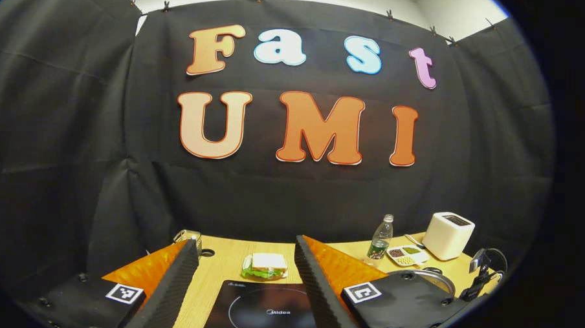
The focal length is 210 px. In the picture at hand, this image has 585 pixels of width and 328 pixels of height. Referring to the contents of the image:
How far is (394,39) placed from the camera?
730 millimetres

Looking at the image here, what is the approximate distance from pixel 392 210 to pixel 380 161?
24.4 cm

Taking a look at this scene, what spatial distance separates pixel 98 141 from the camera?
486mm

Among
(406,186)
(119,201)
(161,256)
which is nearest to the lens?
(161,256)

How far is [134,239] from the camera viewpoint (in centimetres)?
63.0

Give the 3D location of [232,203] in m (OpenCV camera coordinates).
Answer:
(-0.232, 0.184, 0.788)

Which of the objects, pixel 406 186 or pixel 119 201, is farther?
pixel 406 186

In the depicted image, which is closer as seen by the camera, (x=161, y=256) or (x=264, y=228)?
(x=161, y=256)

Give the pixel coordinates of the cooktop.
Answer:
[270, 321]

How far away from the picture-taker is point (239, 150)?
756 mm

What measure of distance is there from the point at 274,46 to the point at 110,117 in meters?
0.734

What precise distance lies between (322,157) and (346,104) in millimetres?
254

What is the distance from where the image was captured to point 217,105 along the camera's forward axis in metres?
0.723

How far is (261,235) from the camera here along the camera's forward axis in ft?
2.716

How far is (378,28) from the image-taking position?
72.8 centimetres

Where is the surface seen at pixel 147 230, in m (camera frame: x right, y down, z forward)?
(-0.605, 0.353, 0.702)

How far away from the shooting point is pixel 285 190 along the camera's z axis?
31.43 inches

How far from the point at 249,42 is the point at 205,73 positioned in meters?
0.235
